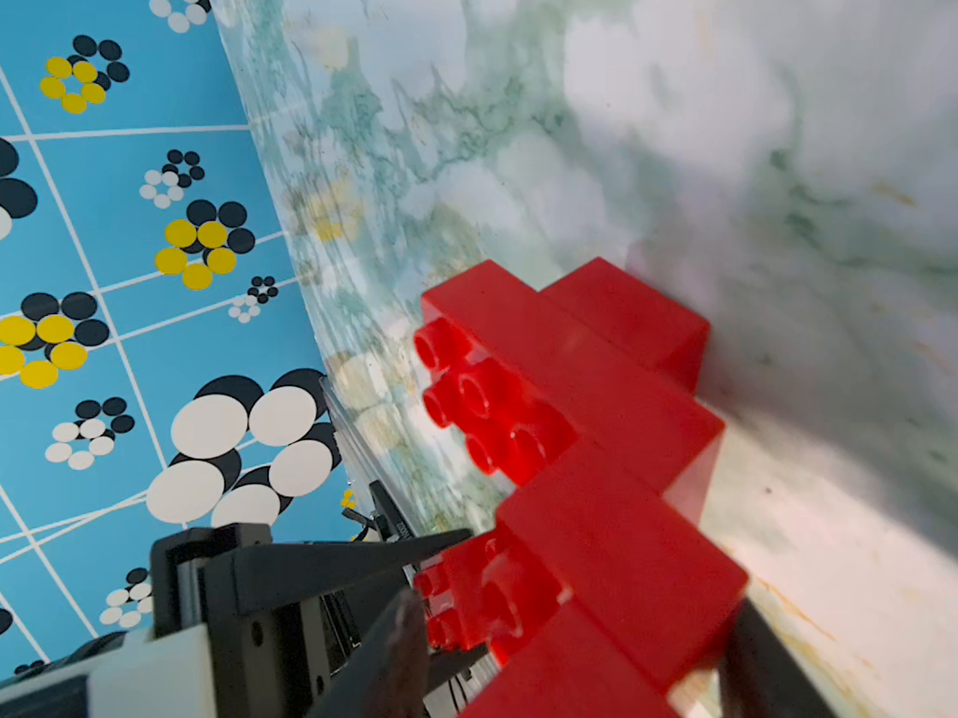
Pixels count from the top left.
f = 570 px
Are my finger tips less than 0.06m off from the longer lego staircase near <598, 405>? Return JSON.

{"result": true}

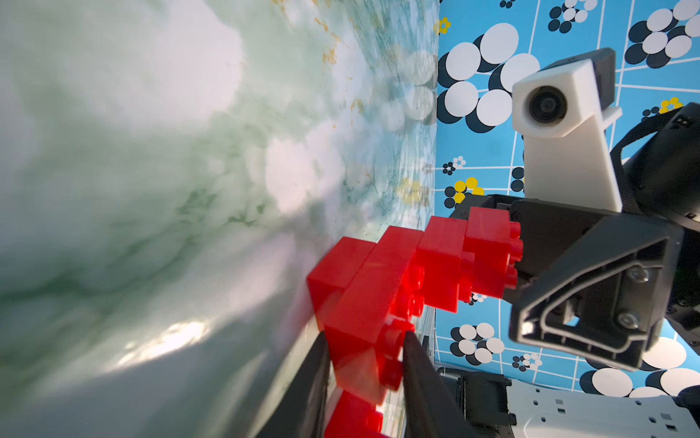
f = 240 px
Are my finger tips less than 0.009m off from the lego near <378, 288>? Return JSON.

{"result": false}

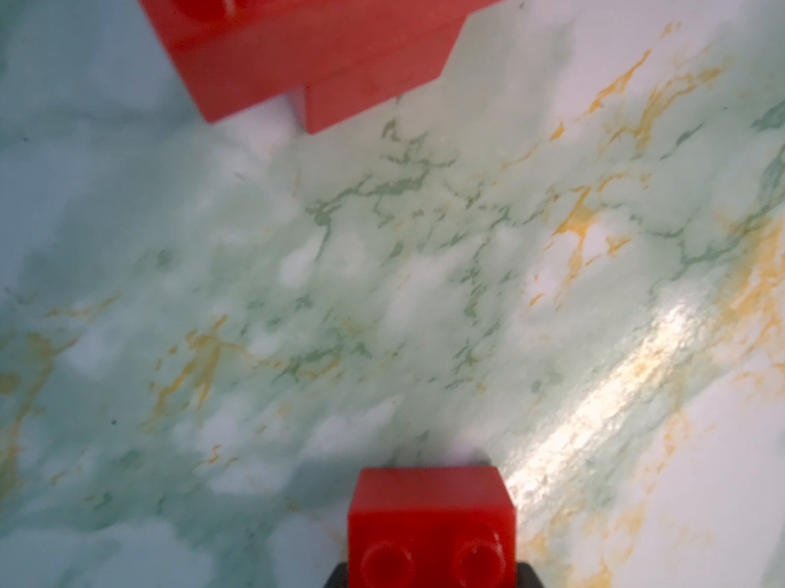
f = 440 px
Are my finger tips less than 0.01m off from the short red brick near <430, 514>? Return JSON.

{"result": false}

